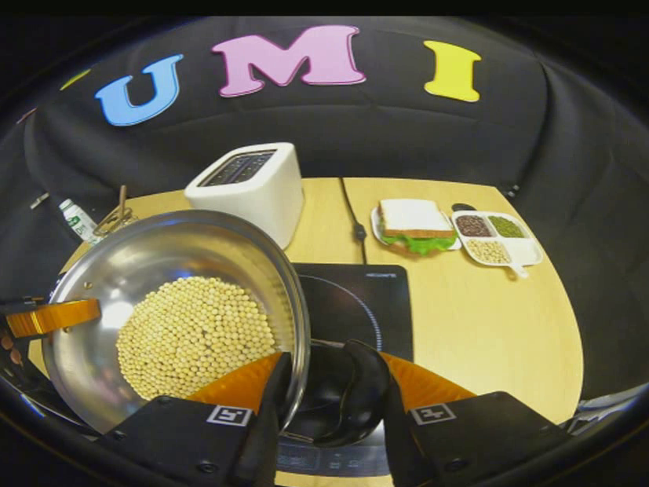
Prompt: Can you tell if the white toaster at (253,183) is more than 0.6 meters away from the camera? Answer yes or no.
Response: No

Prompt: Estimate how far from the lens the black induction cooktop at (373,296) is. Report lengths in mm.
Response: About 248 millimeters.

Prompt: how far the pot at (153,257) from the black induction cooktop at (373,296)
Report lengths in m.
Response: Roughly 0.245 meters.

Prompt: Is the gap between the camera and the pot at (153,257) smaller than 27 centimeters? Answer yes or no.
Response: Yes

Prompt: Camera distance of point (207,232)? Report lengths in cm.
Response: Its depth is about 19.1 centimeters.

